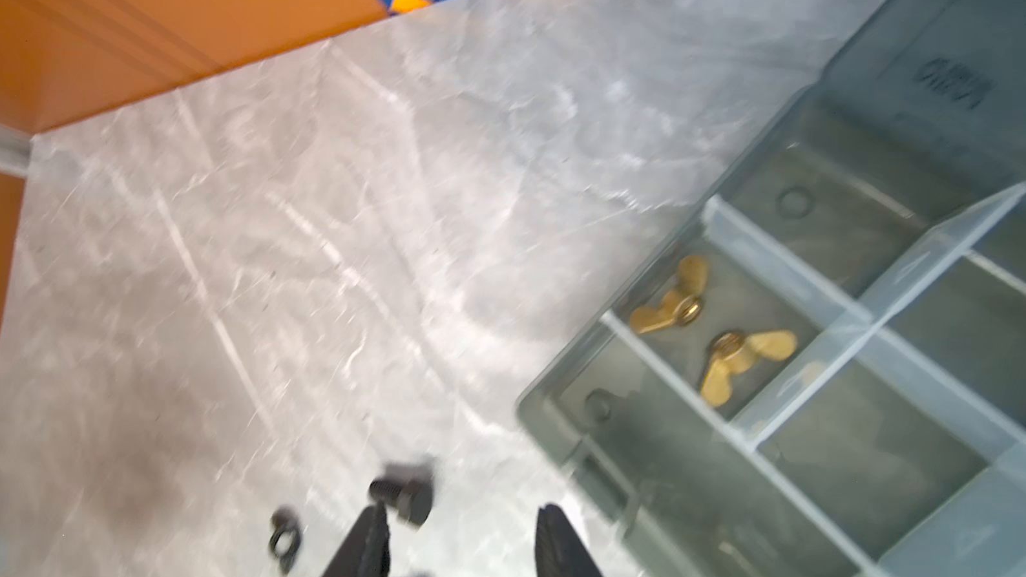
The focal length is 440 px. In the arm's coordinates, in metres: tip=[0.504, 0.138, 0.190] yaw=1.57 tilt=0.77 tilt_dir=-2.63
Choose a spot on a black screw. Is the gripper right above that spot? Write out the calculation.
Black screw: pixel (408, 497)
Where the gripper would land: (583, 430)
Gap right in the image ~ -0.105 m
Gap up in the image ~ -0.040 m
Image right, in the arm's axes = (cos(yaw), sin(yaw)) = (cos(1.57), sin(1.57)) = (0.001, 1.000)
Image up, in the arm's axes = (-sin(yaw), cos(yaw)) = (-1.000, 0.001)
Move = gap right * image right + gap up * image up = -0.105 * (0.001, 1.000) + (-0.040) * (-1.000, 0.001) = (0.040, -0.105) m
Target = tip + move = (0.504, 0.138) + (0.040, -0.105) = (0.544, 0.033) m
Distance to move = sqrt(0.040**2 + (-0.105)**2) = 0.112 m
Lined up (within 0.02 m)? 0.112 >= 0.02, so no
